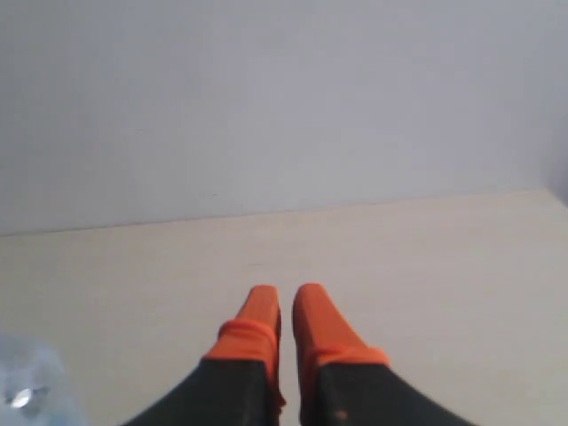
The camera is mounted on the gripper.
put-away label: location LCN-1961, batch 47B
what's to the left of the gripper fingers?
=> a pale, see-through shiny object, partly out of view, is to the left of the gripper fingers.
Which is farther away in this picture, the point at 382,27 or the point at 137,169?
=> the point at 137,169
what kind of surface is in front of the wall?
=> a plain, pale beige flat surface
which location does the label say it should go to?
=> it should go to location LCN-1961.
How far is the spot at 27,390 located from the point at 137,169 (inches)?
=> 18.5 in
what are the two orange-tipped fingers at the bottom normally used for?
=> they're used for gripping and picking things up.
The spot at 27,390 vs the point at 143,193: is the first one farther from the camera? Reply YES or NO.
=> NO
